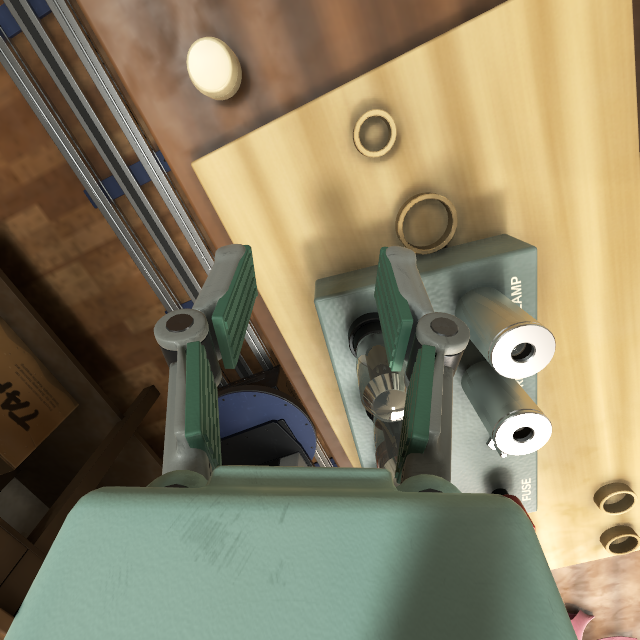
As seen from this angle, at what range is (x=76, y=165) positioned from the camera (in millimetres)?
1038

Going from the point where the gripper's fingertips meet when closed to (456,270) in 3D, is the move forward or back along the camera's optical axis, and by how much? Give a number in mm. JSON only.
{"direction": "forward", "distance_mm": 96}

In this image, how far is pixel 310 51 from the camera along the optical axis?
229 millimetres

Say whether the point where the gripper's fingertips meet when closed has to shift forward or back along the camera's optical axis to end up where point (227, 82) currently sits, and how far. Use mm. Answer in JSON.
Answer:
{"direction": "forward", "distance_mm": 85}

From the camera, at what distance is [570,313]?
0.959 feet

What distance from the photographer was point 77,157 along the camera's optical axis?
102.6 centimetres

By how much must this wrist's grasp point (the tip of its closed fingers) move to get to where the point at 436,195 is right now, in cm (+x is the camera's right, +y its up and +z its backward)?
(8.3, 7.5, -10.8)

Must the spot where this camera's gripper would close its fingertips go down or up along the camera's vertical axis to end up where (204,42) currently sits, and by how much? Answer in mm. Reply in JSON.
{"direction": "up", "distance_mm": 156}

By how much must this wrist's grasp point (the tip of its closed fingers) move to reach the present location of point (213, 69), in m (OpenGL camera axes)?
(-0.064, 0.143, -0.081)

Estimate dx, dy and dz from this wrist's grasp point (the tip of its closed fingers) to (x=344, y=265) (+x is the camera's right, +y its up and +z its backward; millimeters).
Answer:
(21, 31, -141)

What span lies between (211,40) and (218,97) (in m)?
0.03

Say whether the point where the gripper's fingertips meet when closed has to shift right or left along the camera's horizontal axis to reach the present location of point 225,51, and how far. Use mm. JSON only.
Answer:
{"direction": "left", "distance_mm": 56}

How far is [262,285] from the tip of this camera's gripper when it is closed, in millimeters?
157

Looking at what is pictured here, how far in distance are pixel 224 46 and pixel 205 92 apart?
1.10 inches

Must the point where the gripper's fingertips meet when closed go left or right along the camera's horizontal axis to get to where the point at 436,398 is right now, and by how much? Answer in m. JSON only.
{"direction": "right", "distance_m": 0.030}

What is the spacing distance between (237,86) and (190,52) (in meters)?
0.03

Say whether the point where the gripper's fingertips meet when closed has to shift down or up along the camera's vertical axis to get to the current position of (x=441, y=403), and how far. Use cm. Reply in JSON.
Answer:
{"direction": "down", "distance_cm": 3.2}

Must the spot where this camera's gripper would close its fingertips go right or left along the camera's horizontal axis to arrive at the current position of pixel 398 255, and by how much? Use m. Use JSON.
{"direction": "right", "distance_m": 0.031}

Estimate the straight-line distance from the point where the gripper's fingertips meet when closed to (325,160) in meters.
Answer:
0.15

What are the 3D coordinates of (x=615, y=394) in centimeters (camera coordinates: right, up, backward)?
(27.5, -6.9, -32.6)
